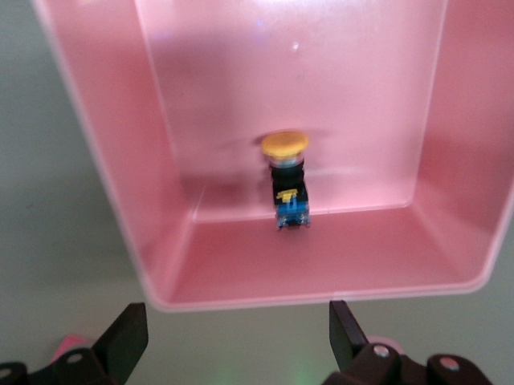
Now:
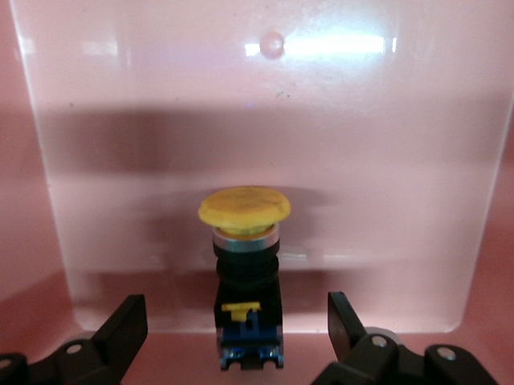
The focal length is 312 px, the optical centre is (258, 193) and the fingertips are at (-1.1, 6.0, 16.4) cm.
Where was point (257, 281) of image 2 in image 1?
[293, 182]
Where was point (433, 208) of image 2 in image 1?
[391, 133]
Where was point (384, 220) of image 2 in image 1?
[362, 143]
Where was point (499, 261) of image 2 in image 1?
[432, 160]
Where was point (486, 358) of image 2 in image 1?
[423, 217]
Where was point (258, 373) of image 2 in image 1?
[296, 231]
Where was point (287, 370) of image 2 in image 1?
[311, 229]
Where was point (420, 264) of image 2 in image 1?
[385, 167]
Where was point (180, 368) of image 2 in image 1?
[255, 232]
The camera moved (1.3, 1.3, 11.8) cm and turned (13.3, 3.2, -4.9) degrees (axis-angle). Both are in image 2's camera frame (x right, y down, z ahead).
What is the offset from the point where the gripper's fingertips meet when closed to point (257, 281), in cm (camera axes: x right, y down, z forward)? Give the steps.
Match in image 1: (293, 182)
Lens distortion: small
With the camera's turn undone = (293, 182) rotated by (-13.3, -3.2, 4.9) degrees = (274, 257)
Disparity in y = 257 − 281 = -24 px
Pixels from centre = 257 − 193 = 64 px
Depth = (focal length × move down − pixels from centre × move ahead) / disparity = (312 × 1.3 − 64 × 11.8) / (-24) = (405.6 − 755.2) / (-24) = -349.6 / (-24) = 14.6 cm
Right of the camera = (x − centre x) × depth / focal length = (257 − 258) × 14.6 / 312 = 0.0 cm
Down from the camera = (y − centre y) × depth / focal length = (281 − 193) × 14.6 / 312 = 4.1 cm
Offset = (right, down, depth) − fingertips = (0.0, 4.1, 14.6) − (-1.1, 6.0, 16.4) = (1.1, -1.9, -1.8) cm
Between the fingers? no
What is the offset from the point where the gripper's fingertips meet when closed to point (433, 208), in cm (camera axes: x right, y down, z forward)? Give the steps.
Match in image 1: (391, 133)
Lens distortion: small
With the camera's turn undone = (391, 133) rotated by (-13.3, -3.2, 4.9) degrees = (371, 217)
Disparity in x = 371 − 433 = -62 px
Pixels from centre = 371 − 258 = 113 px
Depth = (focal length × move right − pixels from centre × move ahead) / disparity = (312 × 1.3 − 113 × 11.8) / (-62) = (405.6 − 1333.4) / (-62) = -927.8 / (-62) = 15.0 cm
Right of the camera = (x − centre x) × depth / focal length = (433 − 258) × 15.0 / 312 = 8.4 cm
Down from the camera = (y − centre y) × depth / focal length = (208 − 193) × 15.0 / 312 = 0.7 cm
Offset = (right, down, depth) − fingertips = (8.4, 0.7, 15.0) − (-1.1, 6.0, 16.4) = (9.5, -5.3, -1.4) cm
Between the fingers? no
